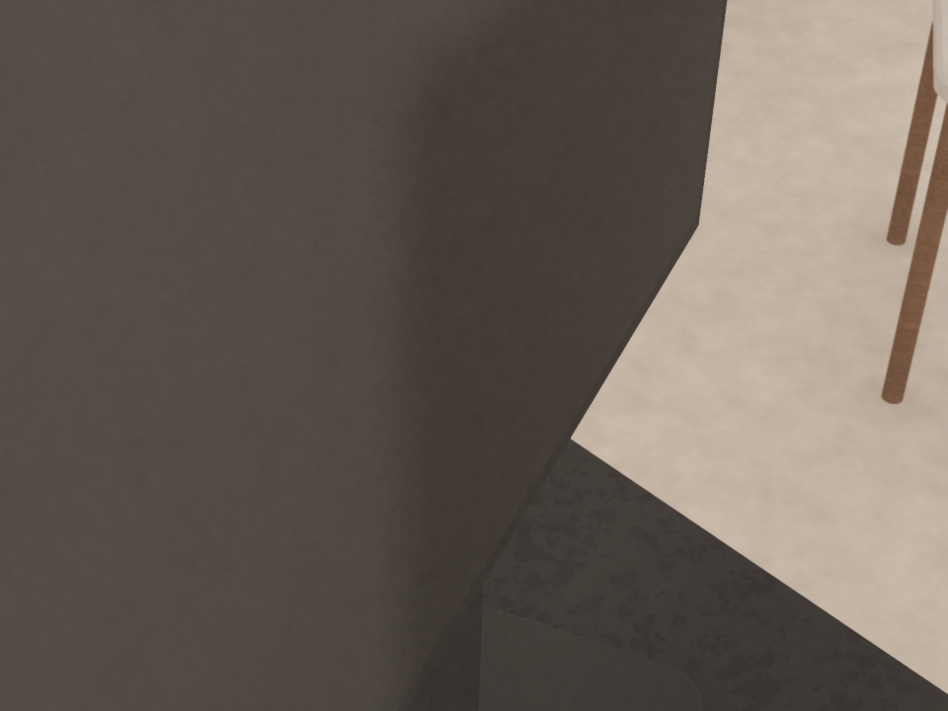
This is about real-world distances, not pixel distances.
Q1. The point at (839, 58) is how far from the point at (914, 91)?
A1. 15.8 centimetres

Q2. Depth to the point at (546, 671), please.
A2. 79.0 centimetres

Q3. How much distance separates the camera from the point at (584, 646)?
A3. 80.3 centimetres

